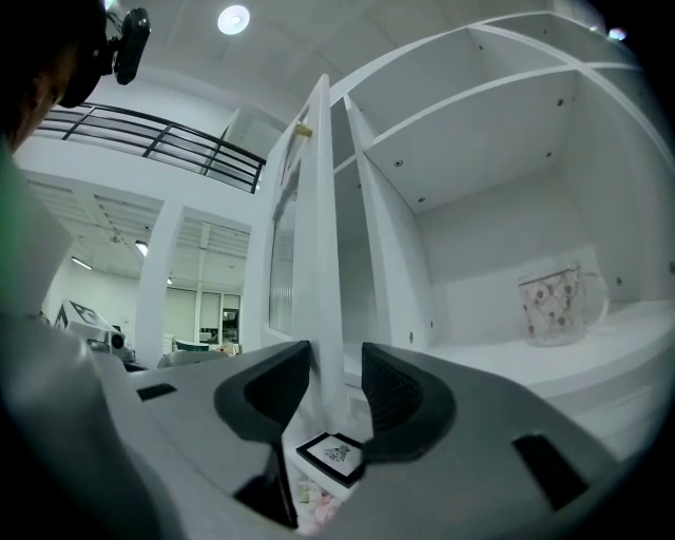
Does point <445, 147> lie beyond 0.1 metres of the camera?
yes

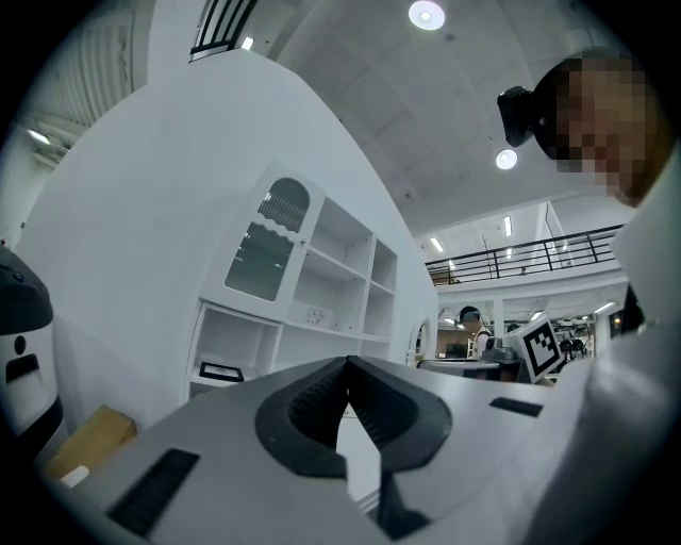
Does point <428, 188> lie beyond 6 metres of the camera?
no

